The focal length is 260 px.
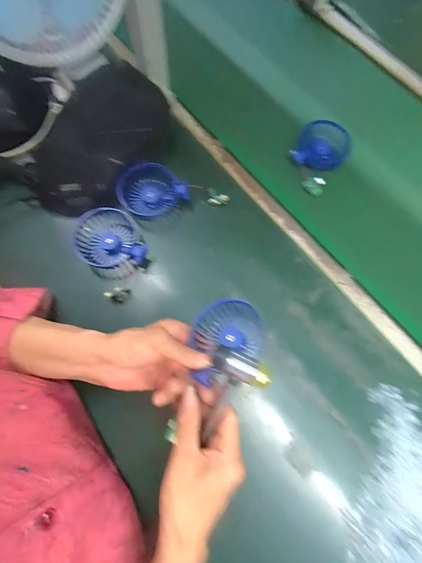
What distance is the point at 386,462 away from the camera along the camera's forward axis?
0.326m

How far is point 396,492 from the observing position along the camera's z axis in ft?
1.038

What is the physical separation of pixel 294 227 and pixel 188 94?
0.322 m

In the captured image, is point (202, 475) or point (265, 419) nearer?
point (202, 475)

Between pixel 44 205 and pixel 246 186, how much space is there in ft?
1.077

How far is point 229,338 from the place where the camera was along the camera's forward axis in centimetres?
30.8

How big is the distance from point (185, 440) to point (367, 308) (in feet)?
1.056

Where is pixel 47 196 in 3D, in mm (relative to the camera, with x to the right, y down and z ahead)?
(-253, -131, 397)

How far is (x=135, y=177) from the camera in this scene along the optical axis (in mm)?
404

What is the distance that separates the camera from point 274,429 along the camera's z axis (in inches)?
13.58

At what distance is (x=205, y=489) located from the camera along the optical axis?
0.724 ft

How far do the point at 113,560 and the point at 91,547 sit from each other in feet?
0.109

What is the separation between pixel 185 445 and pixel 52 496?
0.119 meters

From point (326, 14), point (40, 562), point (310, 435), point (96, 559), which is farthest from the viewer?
point (326, 14)

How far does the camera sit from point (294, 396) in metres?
0.354

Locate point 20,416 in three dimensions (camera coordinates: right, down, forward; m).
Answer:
(-0.178, 0.126, 0.240)

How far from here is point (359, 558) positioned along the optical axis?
30.5 centimetres

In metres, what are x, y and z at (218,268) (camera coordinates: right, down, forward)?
(0.012, -0.021, 0.407)

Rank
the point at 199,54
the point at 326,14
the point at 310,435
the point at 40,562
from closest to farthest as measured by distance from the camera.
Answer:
the point at 40,562 < the point at 310,435 < the point at 199,54 < the point at 326,14

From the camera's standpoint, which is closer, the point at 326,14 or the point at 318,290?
the point at 318,290

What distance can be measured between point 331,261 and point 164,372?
1.020 feet

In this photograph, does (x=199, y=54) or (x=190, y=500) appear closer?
(x=190, y=500)

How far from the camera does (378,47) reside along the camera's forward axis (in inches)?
22.45
